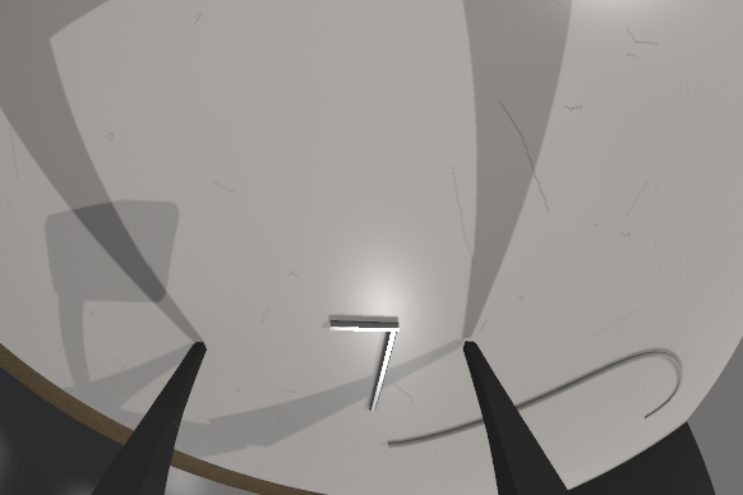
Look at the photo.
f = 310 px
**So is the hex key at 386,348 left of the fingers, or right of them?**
right

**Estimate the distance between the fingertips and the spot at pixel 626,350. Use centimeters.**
18.2 centimeters

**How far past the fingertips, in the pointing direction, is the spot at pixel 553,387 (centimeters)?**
0.6 centimeters

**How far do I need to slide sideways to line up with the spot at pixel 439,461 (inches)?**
3.2 inches to the right

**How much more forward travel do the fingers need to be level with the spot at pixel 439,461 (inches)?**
0.4 inches

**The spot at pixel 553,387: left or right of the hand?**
right

